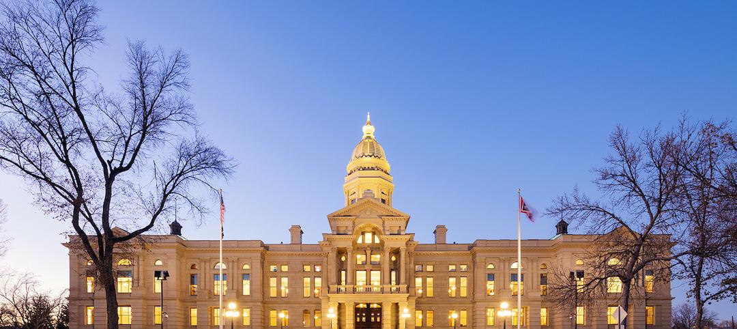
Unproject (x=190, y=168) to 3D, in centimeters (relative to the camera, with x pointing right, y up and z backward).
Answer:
(-782, -17, -2534)

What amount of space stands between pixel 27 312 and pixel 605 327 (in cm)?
6452

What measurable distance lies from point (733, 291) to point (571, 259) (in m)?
44.5

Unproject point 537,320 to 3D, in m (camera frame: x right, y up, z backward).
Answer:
(20.20, -18.65, -68.94)

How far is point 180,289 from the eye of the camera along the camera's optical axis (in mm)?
70312

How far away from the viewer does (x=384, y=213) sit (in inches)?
2886

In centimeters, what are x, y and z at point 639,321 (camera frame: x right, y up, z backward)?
(3043, -1769, -6481)

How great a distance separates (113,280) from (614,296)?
57038 millimetres

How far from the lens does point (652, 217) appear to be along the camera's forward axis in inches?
1228

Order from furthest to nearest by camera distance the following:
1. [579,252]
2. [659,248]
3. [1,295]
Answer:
[579,252] → [1,295] → [659,248]

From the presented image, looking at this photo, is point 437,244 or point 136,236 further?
point 437,244

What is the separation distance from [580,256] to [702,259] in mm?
41244

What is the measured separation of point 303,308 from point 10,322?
130 ft

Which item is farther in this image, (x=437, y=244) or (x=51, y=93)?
(x=437, y=244)

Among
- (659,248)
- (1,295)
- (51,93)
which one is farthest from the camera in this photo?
(1,295)

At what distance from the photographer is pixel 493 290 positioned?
72188 millimetres

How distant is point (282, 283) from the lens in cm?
7475

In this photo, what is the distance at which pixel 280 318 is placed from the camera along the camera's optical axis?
74000 mm

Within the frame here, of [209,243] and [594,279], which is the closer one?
[594,279]

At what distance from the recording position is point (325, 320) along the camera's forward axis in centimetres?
6938

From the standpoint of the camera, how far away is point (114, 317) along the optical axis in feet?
77.9

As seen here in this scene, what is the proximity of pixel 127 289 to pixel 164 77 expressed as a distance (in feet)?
166

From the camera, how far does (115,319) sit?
2377cm
